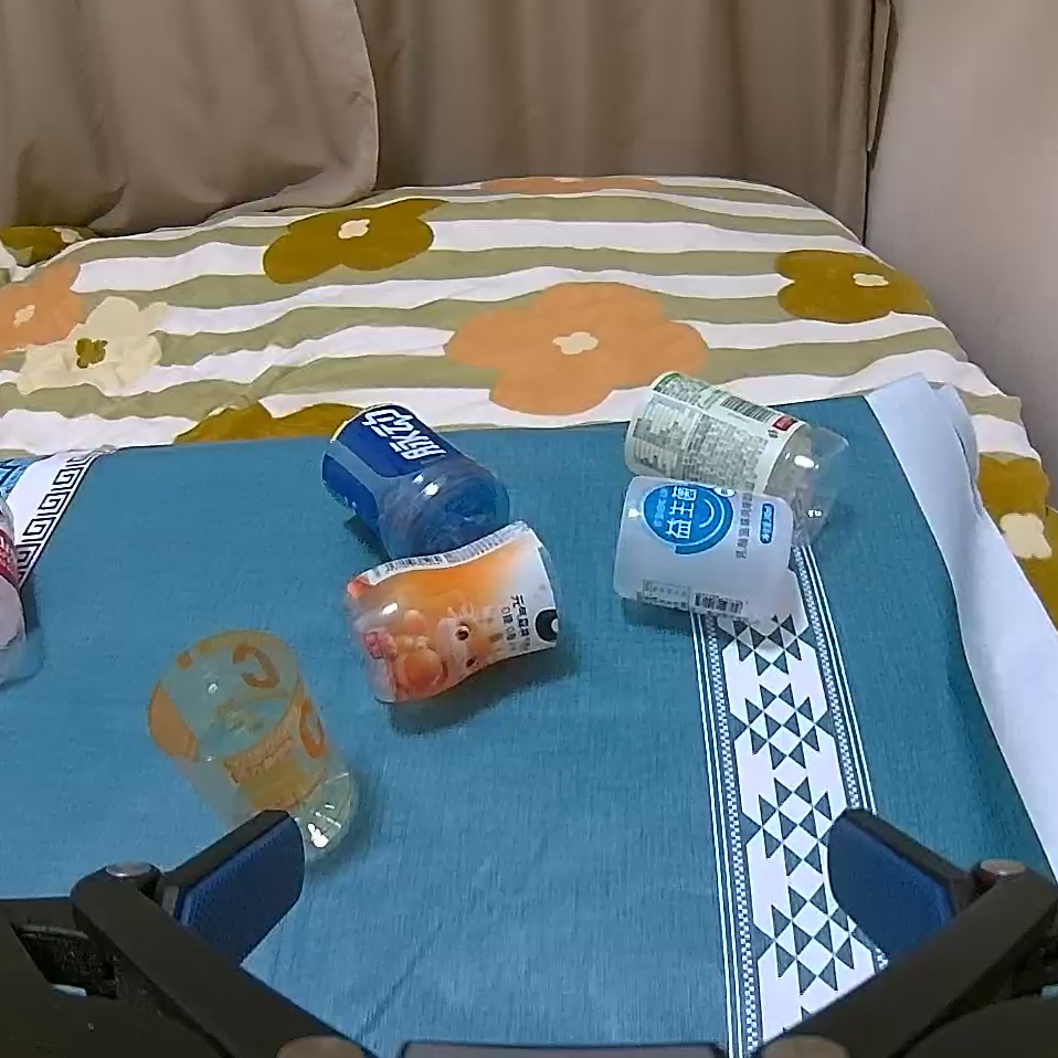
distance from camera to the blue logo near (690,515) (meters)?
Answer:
0.357 metres
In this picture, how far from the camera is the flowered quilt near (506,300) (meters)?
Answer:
0.968 metres
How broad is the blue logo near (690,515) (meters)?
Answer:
0.039 metres
